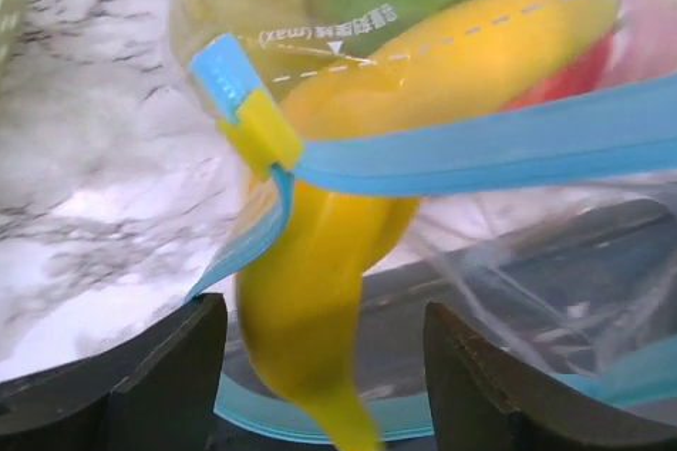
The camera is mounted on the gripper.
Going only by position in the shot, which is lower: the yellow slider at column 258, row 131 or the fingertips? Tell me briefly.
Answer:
The fingertips are lower in the shot.
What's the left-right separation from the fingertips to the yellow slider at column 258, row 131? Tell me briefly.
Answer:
About 0.012 meters left.
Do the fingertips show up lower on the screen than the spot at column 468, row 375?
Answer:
No.
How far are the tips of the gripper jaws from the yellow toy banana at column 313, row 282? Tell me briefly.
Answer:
The fingertips are 0.009 meters from the yellow toy banana at column 313, row 282.
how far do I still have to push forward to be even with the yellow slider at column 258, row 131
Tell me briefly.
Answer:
Approximately 0.016 meters.
